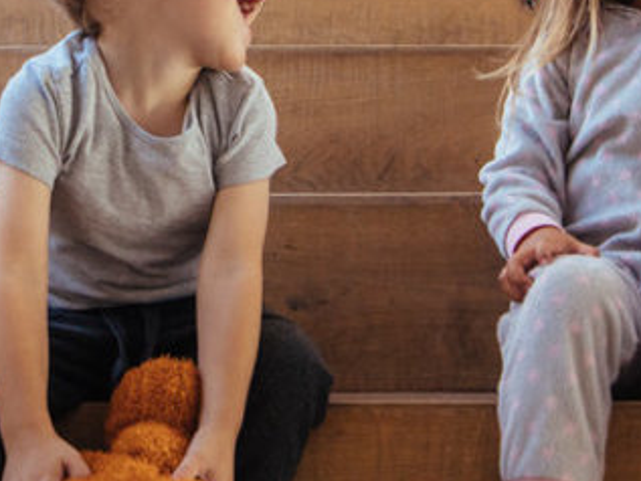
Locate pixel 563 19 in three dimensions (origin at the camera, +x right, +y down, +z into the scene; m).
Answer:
(0.21, -0.20, 1.44)

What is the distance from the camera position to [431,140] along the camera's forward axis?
5.45 feet

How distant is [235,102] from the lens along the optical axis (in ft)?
4.03

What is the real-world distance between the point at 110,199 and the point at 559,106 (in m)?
0.45

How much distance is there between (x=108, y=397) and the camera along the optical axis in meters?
1.20

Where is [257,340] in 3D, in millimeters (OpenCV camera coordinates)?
(-48, 74, 1150)

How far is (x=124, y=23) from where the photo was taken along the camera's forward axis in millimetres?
1193

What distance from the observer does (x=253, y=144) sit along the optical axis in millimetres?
1219

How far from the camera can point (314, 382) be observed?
115 cm

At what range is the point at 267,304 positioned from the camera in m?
1.37

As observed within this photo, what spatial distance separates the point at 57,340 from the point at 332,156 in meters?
0.55

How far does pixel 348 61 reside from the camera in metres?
1.66

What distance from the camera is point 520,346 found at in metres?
1.15

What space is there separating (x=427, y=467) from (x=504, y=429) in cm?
7

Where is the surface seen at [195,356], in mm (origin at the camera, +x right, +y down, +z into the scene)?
(-98, 90, 1200)

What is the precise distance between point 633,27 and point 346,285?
343 millimetres
